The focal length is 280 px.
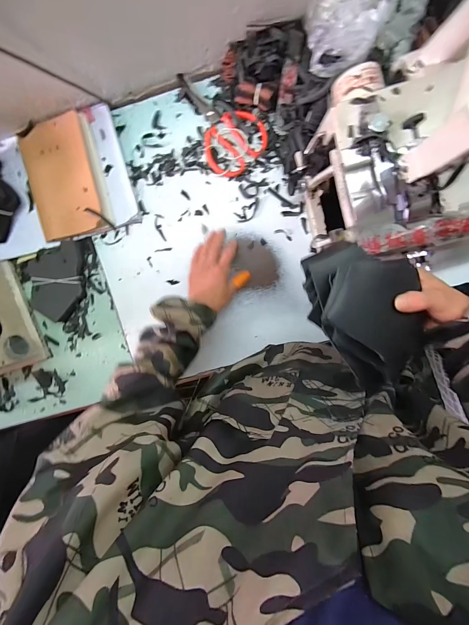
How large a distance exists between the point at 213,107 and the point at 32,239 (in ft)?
1.414

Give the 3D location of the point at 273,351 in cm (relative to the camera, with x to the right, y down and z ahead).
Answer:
(6.8, 6.8, 48.8)

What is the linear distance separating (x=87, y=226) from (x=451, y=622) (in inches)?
24.73

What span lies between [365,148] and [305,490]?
1.334ft

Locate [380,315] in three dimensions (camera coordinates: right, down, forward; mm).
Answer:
(159, 3, 302)

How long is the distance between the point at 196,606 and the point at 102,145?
63.7cm

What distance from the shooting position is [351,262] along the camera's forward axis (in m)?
0.307

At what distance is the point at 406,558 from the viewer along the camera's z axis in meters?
0.170

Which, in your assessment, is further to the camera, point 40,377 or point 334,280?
point 40,377

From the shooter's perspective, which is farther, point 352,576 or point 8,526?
point 8,526

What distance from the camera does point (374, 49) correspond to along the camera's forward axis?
42.1 cm

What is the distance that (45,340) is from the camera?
0.570 meters

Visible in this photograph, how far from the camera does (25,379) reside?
58.4cm

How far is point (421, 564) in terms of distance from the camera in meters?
0.167

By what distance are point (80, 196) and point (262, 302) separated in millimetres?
391

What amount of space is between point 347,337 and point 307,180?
0.303 m

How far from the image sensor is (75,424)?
33.1 cm

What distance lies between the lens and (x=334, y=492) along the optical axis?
7.56 inches

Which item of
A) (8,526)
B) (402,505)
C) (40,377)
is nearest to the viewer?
(402,505)

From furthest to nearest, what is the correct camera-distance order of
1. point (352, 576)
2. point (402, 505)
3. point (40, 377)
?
point (40, 377), point (402, 505), point (352, 576)

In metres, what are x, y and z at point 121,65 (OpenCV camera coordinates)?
(-0.190, -0.415, 0.465)

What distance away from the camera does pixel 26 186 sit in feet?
1.745

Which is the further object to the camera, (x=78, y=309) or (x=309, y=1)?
(x=78, y=309)
